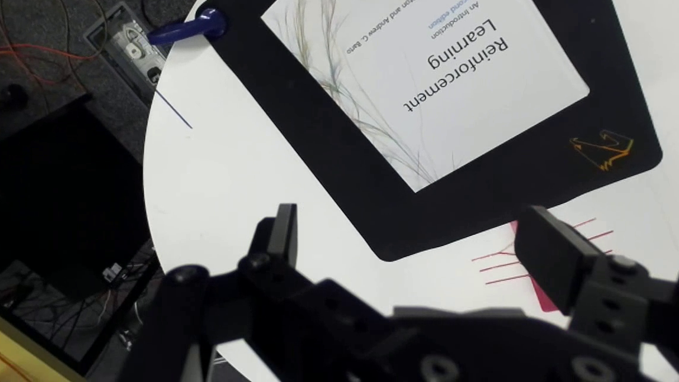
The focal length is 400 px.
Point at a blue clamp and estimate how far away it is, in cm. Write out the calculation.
Pixel: (210, 23)
Edge pixels: (157, 28), (225, 21)
Size in the image = sqrt((225 - 157)^2 + (28 - 21)^2) = 68 px
Physical size: about 7.8 cm
Distance = focal length * physical size / size in the image = 400 * 7.8 / 68 = 45.9 cm
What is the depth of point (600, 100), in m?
0.436
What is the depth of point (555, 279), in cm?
13.4
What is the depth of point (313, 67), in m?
0.383
